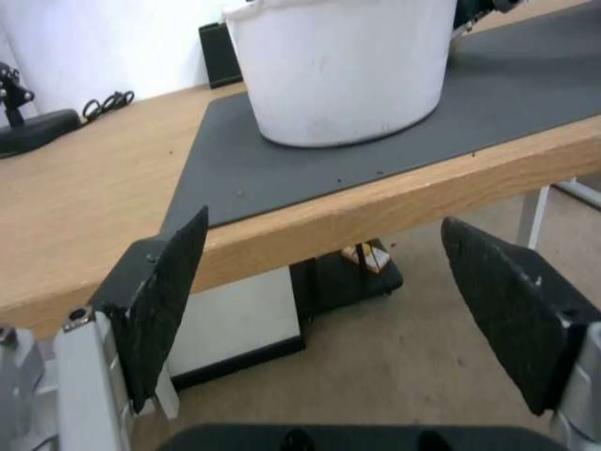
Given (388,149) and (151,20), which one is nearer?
(388,149)

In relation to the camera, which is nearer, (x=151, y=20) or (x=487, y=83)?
(x=487, y=83)

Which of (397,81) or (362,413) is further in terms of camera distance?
(362,413)

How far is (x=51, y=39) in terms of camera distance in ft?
2.282

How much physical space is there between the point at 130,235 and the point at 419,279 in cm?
123.4

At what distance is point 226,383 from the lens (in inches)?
42.58

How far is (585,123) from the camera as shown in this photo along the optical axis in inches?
8.55

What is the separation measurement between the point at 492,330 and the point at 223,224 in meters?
0.159

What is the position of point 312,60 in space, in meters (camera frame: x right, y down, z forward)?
(0.009, -0.092, 0.224)

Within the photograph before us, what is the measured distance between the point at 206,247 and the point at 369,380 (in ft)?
3.031

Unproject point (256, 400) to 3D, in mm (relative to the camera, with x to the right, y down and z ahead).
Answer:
(-147, 441, 1016)

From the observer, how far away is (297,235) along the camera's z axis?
197 millimetres

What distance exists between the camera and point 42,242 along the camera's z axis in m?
0.239

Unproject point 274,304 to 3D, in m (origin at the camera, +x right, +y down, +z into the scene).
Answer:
(-0.091, 0.205, 1.056)

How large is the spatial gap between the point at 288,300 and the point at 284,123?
0.836 metres

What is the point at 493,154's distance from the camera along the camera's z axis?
0.210 m

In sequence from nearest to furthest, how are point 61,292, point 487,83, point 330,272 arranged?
point 61,292 → point 487,83 → point 330,272

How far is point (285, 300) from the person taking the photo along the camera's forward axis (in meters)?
1.057

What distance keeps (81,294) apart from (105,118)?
22.54 inches

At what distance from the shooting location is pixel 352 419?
2.996 feet

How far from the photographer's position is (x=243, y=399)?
3.364 feet

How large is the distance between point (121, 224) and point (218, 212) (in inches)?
3.32

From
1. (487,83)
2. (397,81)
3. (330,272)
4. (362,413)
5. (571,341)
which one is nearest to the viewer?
(571,341)
